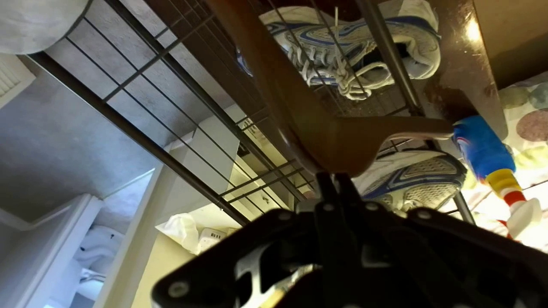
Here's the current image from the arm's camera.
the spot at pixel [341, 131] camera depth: 0.20 meters.
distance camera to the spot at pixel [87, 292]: 2.25 meters.
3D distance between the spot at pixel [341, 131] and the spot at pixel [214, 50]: 0.45 meters.
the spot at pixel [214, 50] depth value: 0.59 meters.
